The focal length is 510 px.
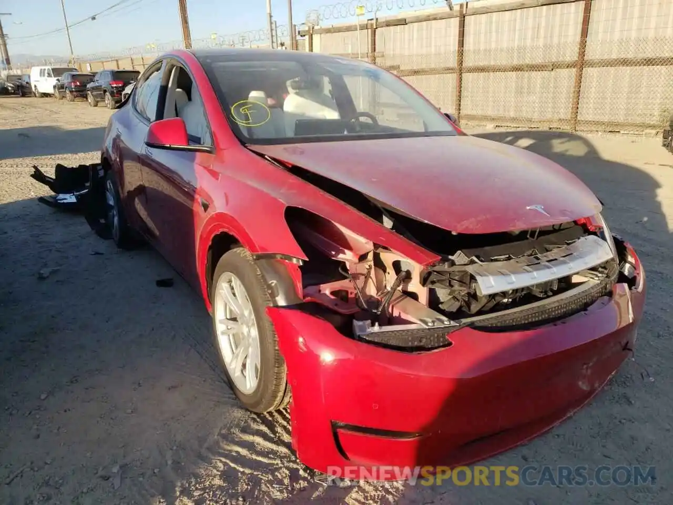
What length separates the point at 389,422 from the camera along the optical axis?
5.91 ft

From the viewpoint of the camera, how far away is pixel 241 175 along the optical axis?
2.46m

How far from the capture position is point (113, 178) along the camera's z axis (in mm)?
4621

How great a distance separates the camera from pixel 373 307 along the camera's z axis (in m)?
1.99

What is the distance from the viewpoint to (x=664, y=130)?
355 inches

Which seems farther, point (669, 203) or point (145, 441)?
point (669, 203)

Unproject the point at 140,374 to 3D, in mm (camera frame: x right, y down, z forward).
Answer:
(-1098, 683, 2838)

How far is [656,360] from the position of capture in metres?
2.89

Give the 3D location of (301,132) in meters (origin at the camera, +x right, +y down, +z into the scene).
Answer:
(-0.21, -0.70, 2.97)

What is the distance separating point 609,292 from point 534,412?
71cm

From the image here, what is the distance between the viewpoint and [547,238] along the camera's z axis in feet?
7.66

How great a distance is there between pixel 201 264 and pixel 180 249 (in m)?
0.48

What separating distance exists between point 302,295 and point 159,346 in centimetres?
154

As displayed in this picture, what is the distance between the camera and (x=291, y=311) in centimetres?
192

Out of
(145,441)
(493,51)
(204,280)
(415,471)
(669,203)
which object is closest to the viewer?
(415,471)

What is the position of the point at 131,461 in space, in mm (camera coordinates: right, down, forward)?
(-881, 900, 2186)

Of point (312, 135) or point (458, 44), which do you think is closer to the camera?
point (312, 135)

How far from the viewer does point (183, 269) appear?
3.22 meters

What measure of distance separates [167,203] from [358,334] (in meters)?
1.95

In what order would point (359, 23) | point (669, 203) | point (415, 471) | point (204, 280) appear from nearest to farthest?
1. point (415, 471)
2. point (204, 280)
3. point (669, 203)
4. point (359, 23)

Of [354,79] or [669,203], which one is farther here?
[669,203]

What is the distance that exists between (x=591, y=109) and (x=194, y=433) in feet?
36.9

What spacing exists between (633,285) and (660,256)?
89.9 inches
